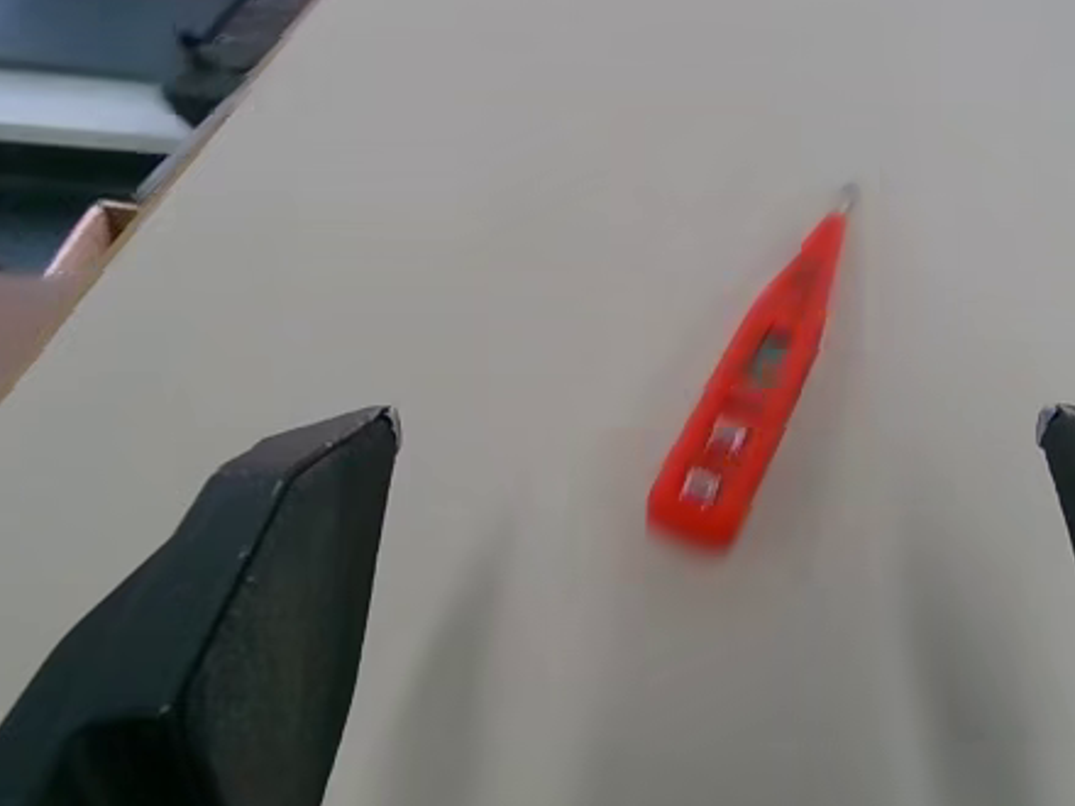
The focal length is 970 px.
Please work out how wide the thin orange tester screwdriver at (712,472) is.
Approximately 16mm.

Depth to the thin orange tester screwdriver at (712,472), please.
Approximately 170mm.

